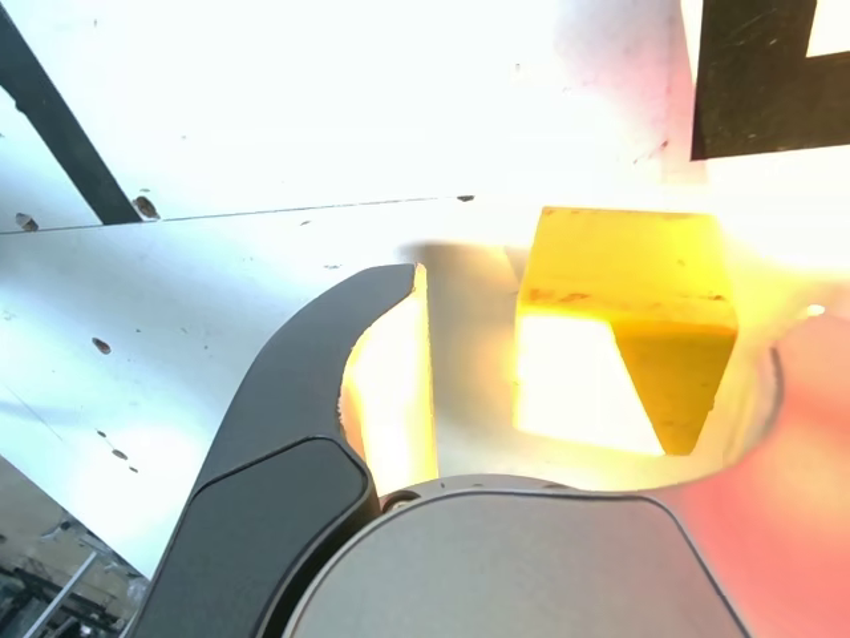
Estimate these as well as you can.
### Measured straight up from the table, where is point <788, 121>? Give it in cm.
about 0.0 cm

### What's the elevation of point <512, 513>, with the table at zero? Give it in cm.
about 8.9 cm

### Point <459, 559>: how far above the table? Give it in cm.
about 9.6 cm

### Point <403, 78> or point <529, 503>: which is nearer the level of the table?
point <403, 78>

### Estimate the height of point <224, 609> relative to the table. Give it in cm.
about 10.7 cm

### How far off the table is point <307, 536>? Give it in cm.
about 9.6 cm

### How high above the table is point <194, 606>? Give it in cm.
about 10.7 cm

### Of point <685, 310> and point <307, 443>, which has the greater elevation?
point <307, 443>

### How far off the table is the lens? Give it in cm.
about 12.0 cm

